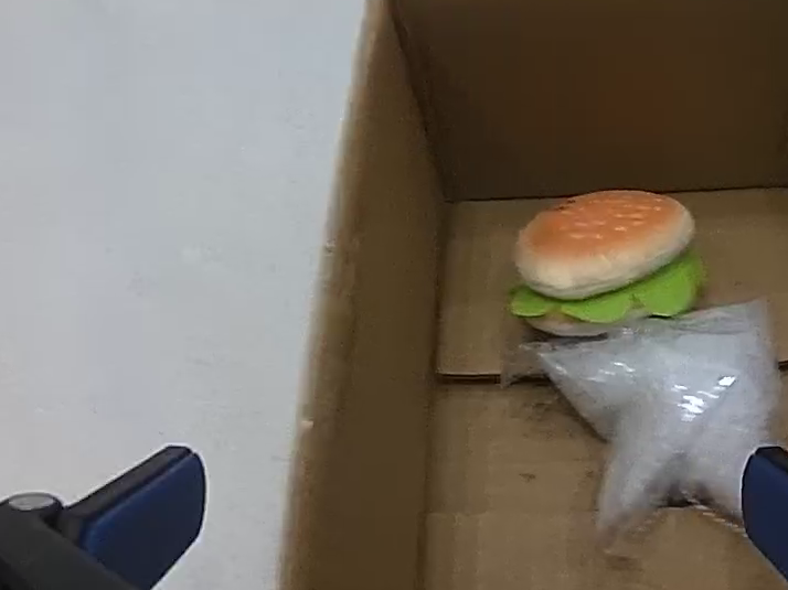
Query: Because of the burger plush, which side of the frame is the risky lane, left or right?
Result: right
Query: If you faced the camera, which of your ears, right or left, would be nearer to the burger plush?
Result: left
